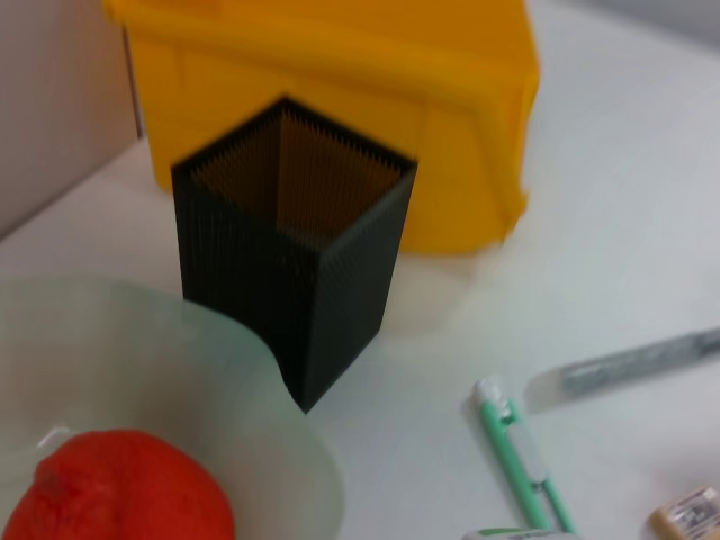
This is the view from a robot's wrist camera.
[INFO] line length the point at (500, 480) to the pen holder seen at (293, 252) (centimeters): 14
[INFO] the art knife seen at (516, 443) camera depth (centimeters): 30
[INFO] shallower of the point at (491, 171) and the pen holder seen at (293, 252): pen holder seen at (293, 252)
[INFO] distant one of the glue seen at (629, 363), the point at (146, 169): point at (146, 169)
